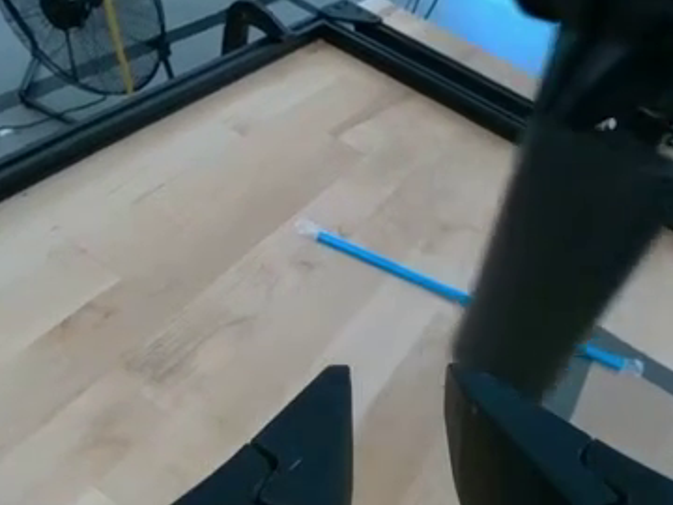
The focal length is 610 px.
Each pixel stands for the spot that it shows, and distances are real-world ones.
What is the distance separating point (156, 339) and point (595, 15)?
30.6cm

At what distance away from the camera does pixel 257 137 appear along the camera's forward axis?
1.854ft

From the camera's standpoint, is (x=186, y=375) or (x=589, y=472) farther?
(x=186, y=375)

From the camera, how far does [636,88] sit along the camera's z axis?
284mm

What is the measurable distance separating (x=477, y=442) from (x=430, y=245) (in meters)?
0.44

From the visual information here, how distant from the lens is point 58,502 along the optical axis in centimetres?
30.7

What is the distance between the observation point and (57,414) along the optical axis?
33.9cm

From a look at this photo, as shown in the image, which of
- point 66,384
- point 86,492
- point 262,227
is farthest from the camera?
point 262,227

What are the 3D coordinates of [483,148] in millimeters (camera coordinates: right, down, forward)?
(155, -109, 646)

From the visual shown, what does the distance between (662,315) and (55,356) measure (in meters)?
0.48

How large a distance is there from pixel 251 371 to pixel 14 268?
17.4 cm

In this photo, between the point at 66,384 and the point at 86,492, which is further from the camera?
the point at 66,384

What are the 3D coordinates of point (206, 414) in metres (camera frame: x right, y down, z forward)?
(-0.078, 0.098, 0.361)

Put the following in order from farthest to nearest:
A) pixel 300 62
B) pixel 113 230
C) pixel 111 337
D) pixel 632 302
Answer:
pixel 300 62, pixel 632 302, pixel 113 230, pixel 111 337

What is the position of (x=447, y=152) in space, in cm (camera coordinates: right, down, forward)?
(11.4, -10.2, 62.4)

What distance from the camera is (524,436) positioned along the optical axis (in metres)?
0.07

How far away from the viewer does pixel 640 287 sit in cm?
54.4

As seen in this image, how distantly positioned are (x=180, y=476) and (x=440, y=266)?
0.27m

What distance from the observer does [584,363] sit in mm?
464

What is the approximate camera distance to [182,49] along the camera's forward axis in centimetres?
235.8

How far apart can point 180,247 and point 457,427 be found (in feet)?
1.24

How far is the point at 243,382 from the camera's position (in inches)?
15.04
